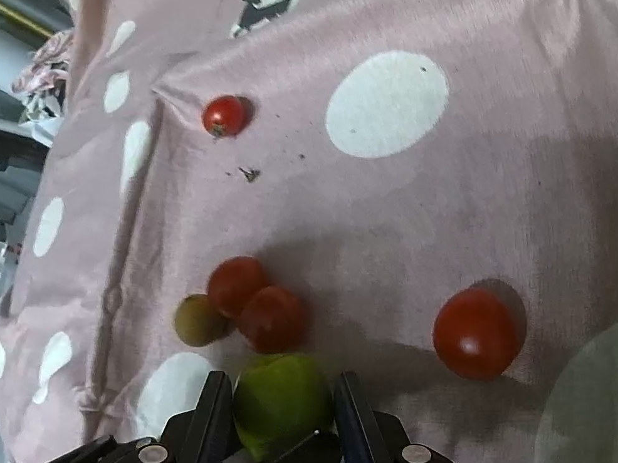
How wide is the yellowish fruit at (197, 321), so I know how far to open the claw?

Roughly 2.5 cm.

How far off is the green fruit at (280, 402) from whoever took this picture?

Maybe 10.9 cm.

